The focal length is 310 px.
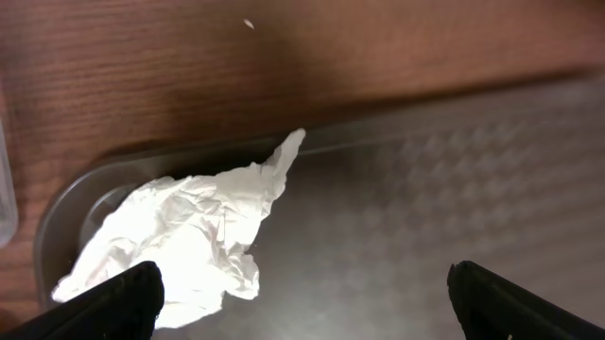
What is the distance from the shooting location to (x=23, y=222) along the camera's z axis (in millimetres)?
173

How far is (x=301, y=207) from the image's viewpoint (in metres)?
0.194

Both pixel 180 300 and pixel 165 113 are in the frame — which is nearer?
pixel 180 300

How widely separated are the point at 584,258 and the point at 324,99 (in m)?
0.214

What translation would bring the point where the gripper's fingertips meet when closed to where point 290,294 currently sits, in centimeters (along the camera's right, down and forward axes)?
(-0.8, 4.2, 9.2)

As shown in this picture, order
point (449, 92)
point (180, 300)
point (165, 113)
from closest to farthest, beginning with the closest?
point (180, 300)
point (165, 113)
point (449, 92)

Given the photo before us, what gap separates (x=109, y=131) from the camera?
185mm

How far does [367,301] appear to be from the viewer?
193 millimetres

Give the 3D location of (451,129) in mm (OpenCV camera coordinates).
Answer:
(101, -28, 211)

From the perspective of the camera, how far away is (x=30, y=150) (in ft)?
0.586

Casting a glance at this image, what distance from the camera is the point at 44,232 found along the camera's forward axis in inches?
6.54

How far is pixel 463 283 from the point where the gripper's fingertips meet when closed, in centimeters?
4.7

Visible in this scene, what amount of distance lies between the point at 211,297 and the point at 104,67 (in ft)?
0.505

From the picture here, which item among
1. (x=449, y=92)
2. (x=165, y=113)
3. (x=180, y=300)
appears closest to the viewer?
(x=180, y=300)

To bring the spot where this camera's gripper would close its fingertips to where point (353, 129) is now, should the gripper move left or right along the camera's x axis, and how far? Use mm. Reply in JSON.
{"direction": "right", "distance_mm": 33}

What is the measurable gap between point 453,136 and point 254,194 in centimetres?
14.2

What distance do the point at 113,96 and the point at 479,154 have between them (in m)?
0.243

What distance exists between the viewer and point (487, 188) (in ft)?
0.690

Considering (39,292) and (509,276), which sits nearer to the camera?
(39,292)

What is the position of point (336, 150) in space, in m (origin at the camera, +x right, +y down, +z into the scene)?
(0.020, -0.013, 0.201)

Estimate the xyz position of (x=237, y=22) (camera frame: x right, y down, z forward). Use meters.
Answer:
(-0.044, -0.098, 0.202)

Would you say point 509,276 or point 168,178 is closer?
point 168,178

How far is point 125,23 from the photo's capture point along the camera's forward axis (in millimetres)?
193

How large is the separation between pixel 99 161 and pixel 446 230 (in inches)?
8.69

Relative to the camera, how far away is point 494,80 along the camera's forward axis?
0.220 meters

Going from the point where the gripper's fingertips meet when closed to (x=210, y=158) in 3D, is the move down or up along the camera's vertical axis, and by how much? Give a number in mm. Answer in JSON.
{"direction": "up", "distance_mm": 41}

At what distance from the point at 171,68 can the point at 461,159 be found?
0.660 ft
